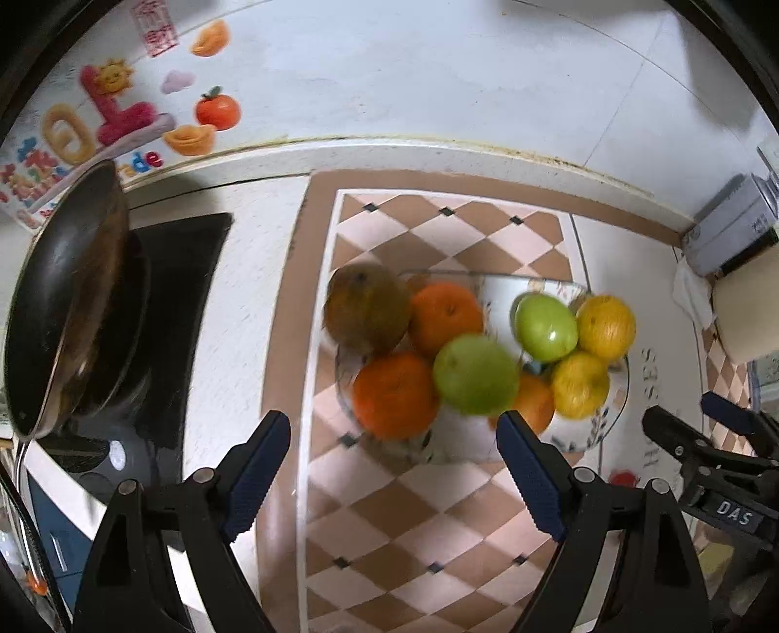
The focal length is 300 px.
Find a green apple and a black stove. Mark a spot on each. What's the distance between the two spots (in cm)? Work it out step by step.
Green apple: at (474, 374), depth ≈ 16.7 cm
Black stove: at (144, 416), depth ≈ 23.4 cm
Difference across the image ≈ 32.7 cm
Depth difference = 23.4 - 16.7 = 6.7 cm
Straight-line distance = √(difference across the image² + depth difference²) = √(32.7² + 6.7²) = 33.4 cm
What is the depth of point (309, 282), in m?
0.282
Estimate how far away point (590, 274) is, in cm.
28.4
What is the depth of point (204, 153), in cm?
28.4
